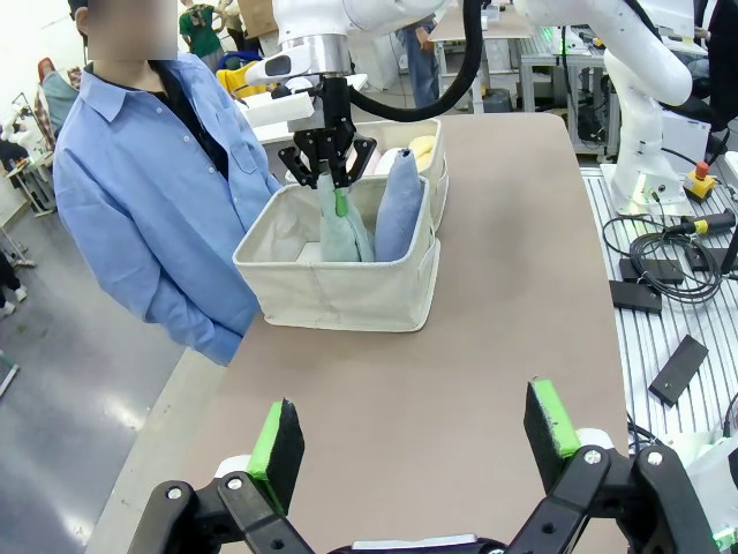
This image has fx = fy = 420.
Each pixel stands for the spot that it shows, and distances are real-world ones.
Q1. What is the distance between the spot at (126, 412) and the spot at (189, 129), measured point to point? No need to be exact.
A1. About 1669 mm.

Q2. What is the distance between the spot at (190, 197) and the spot at (359, 403), measured point to point? No need to be exact.
A2. About 494 mm.

Q3. What is the distance between the spot at (92, 298) and the spot at (408, 461), measured point to point? No need to be exact.
A3. About 2940 mm.

Q4. For the spot at (182, 115) and the spot at (92, 298), whose distance to the camera is larger?
A4. The spot at (92, 298).

